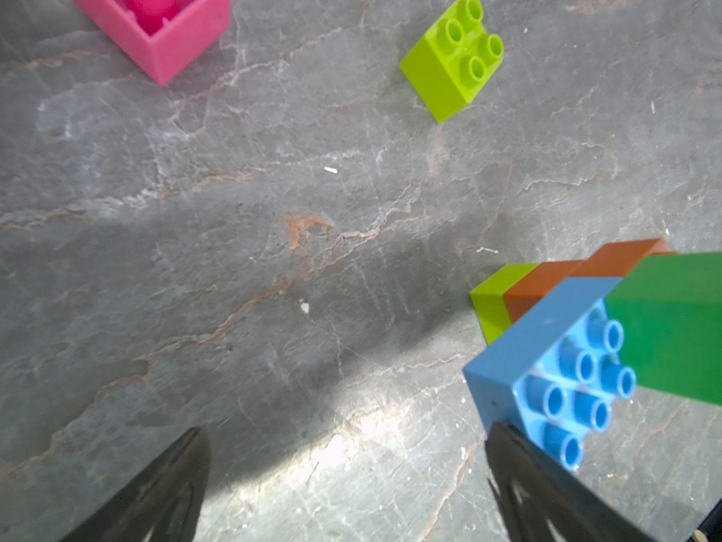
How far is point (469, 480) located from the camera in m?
0.154

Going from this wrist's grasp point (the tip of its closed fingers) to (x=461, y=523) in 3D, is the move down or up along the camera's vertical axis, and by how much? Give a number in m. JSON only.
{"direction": "down", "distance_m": 0.065}

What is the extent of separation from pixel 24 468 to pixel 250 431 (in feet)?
0.200

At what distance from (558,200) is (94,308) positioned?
0.231 m

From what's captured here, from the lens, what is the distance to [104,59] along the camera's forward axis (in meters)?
0.090

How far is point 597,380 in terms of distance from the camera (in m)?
0.098

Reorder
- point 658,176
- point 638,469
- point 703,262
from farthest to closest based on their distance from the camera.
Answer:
point 658,176
point 638,469
point 703,262

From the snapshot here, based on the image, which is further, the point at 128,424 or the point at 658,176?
the point at 658,176

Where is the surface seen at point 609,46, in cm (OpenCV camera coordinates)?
(17.1, -14.5, 21.9)

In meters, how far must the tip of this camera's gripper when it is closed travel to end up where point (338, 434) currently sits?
0.030

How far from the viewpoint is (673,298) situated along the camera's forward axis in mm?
91

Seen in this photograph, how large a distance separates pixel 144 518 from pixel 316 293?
0.076m

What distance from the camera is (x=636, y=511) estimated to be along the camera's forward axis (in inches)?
8.75

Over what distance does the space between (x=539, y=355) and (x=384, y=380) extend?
0.205 feet

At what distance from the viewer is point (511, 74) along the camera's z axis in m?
0.173

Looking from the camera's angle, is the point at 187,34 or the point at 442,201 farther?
the point at 442,201

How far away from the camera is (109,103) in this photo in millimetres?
90

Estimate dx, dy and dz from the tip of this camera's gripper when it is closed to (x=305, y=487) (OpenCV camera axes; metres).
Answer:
(-0.017, 0.027, 0.021)

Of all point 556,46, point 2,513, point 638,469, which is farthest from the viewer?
point 638,469

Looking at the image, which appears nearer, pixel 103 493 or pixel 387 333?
pixel 103 493

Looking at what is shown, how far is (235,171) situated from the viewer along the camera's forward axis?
107 millimetres

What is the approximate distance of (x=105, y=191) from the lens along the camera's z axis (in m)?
0.089

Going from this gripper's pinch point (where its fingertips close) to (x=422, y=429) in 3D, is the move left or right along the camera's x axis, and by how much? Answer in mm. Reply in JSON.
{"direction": "right", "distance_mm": 33}

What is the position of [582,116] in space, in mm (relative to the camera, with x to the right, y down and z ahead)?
(141, -93, 203)

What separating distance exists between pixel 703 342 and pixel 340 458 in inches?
4.71

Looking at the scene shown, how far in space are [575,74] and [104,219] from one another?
0.262m

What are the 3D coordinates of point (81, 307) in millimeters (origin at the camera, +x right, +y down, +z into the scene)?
(-84, 10, 86)
